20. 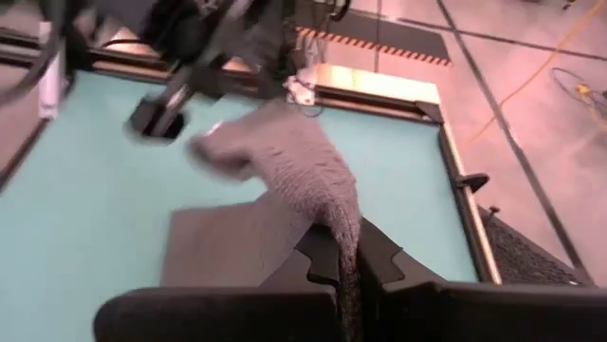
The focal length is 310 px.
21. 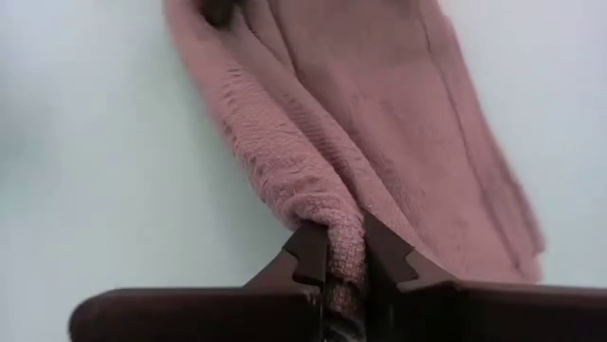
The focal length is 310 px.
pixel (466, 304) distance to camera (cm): 4.1
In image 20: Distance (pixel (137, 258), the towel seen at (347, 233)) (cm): 45.7
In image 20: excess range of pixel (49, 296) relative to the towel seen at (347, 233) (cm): 30.9
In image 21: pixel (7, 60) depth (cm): 24.2
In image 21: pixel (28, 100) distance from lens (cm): 23.0
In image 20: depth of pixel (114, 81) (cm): 64.9
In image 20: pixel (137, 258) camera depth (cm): 44.5
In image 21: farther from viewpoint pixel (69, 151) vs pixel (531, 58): pixel (531, 58)
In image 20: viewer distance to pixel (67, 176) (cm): 49.9
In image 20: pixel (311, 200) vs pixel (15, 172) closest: pixel (311, 200)
